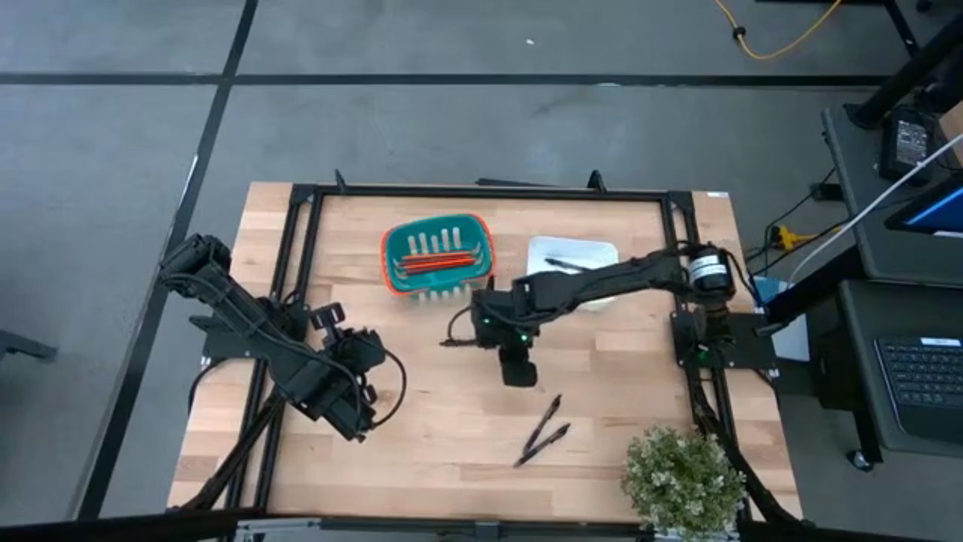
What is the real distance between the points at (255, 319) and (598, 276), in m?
0.49
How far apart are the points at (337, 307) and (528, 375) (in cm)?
35.5
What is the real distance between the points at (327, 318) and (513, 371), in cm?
33.7
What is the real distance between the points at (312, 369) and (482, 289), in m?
0.31
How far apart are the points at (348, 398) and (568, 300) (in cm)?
36.1
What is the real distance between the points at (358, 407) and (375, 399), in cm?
11.0
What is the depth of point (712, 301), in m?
0.71
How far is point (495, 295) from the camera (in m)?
0.81
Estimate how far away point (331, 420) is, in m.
0.69
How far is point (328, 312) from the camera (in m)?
0.78
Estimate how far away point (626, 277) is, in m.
0.71
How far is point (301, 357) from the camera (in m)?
0.63
